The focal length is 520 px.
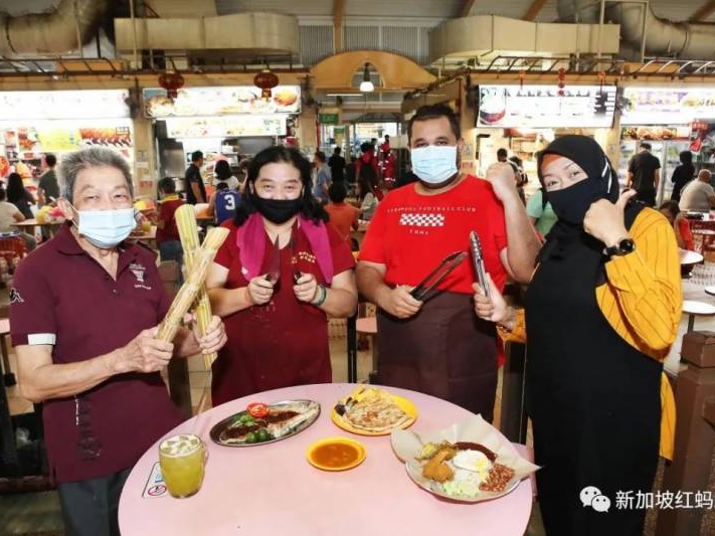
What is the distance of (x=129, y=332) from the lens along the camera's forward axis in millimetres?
1677

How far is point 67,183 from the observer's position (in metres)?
1.67

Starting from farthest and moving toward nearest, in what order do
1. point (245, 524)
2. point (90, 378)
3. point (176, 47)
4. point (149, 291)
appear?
1. point (176, 47)
2. point (149, 291)
3. point (90, 378)
4. point (245, 524)

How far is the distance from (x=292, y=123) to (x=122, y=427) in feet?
29.5

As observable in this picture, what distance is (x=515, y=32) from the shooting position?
32.6ft

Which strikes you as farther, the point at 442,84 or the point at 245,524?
the point at 442,84

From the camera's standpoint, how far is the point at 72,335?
159cm

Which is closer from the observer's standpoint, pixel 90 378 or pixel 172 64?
pixel 90 378

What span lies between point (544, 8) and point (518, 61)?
240 centimetres

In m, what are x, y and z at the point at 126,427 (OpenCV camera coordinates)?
(-0.75, 0.52, 1.69)

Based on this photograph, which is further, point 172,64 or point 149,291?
point 172,64

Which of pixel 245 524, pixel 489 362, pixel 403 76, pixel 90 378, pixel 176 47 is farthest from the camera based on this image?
pixel 403 76

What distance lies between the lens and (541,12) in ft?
40.8

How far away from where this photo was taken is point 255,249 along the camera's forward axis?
2123 millimetres

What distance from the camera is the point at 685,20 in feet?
39.9

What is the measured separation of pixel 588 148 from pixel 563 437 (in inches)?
38.1

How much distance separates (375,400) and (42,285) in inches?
43.8

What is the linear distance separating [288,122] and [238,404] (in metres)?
8.94

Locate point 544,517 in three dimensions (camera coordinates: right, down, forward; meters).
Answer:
(0.70, 0.93, 1.92)

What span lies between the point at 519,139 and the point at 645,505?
10.0 meters

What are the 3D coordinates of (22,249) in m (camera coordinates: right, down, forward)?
(-4.87, -0.26, 7.51)

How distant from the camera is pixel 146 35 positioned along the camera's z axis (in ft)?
30.1

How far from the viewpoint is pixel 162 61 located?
997 cm
